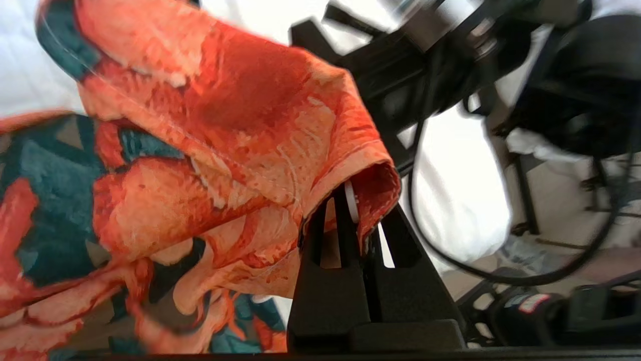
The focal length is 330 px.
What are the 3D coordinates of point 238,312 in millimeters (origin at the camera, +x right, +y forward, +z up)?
(-100, 388, -150)

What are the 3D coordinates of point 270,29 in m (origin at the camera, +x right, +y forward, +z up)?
(-0.069, 0.433, 0.208)

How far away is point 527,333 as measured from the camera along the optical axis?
1.311 feet

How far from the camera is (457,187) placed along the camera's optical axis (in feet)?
1.708

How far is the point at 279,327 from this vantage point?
0.398 m

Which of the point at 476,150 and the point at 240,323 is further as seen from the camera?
the point at 476,150

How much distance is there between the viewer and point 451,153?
0.536 metres

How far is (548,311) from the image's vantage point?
1.269 ft

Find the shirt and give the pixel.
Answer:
(225,126)

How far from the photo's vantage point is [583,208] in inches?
53.09

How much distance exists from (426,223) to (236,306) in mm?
298

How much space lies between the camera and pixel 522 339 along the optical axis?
40.7 centimetres

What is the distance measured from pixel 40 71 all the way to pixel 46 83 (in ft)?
0.045

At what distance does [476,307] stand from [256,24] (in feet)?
1.636

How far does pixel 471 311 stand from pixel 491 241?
12.1 cm

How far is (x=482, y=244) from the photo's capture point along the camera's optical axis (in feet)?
1.716
